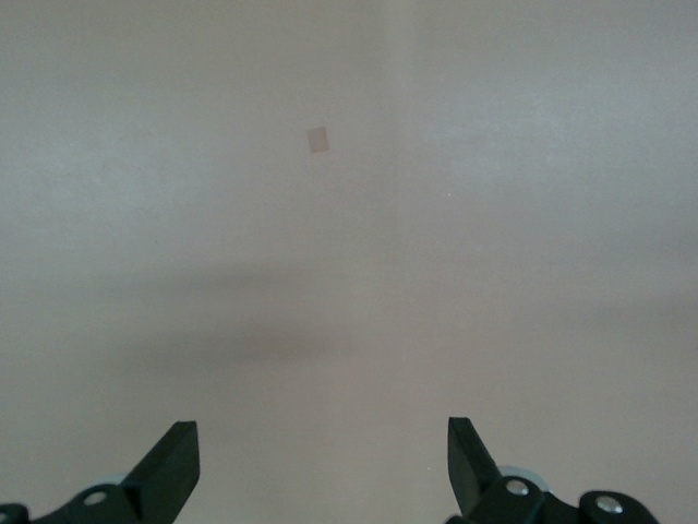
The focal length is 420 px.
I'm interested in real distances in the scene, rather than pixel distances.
Distance of point 118,241 relative to point 91,312? A rough figure will do. Say it as you would aloud.
One hundred nine millimetres.
Guess how far point 91,312 is from the lens. A rough figure will do. Say it as you would aloud.
Five hundred seventy-four millimetres.
Distance from camera to point 638,264: does it exceed 800 millimetres? Return a boolean.
False
How far from point 515,87 is point 212,431? A rough figure will do. Say it as you would aloud.
Six hundred six millimetres.
